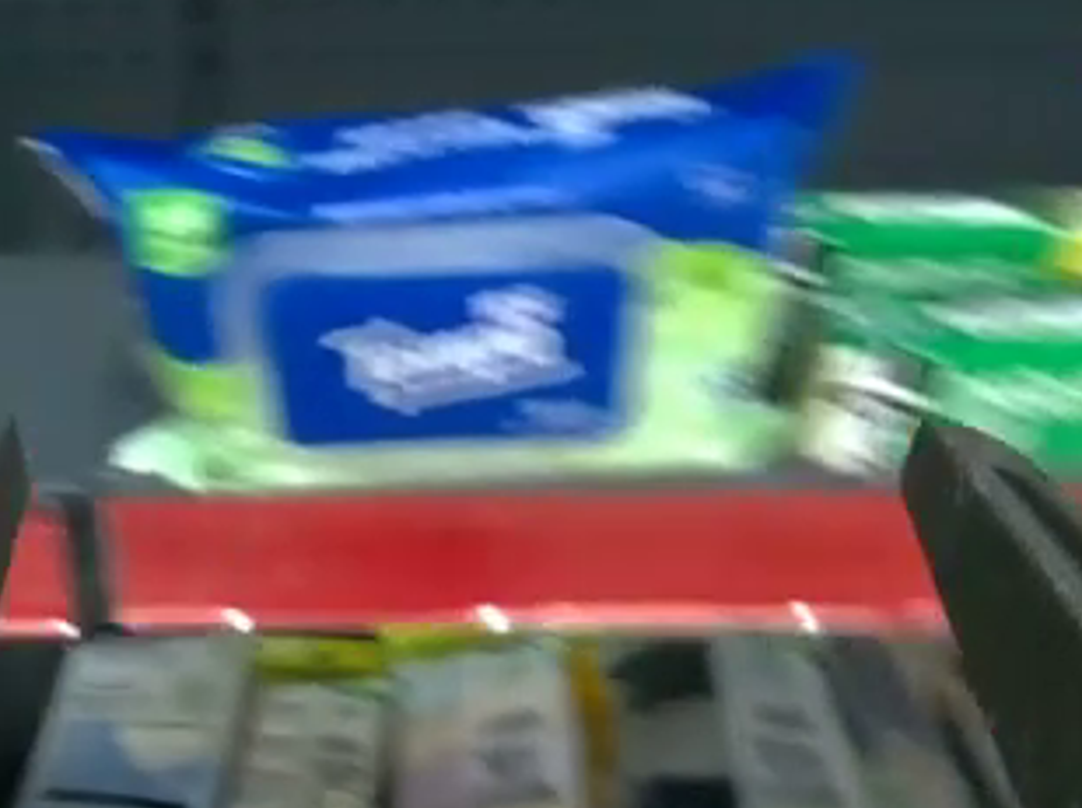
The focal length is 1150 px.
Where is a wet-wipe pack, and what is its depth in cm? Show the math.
Location: (463, 274)
Endpoints: (441, 114), (474, 444)
Span in pixels = sqrt((474 - 441)^2 + (444 - 114)^2) = 332 px
True span: about 9.4 cm
Distance from the camera = focal length * true span / span in pixels = 1150 * 9.4 / 332 = 32.6 cm
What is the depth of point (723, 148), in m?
0.285
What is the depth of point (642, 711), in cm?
68.4
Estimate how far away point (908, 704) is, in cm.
72.0
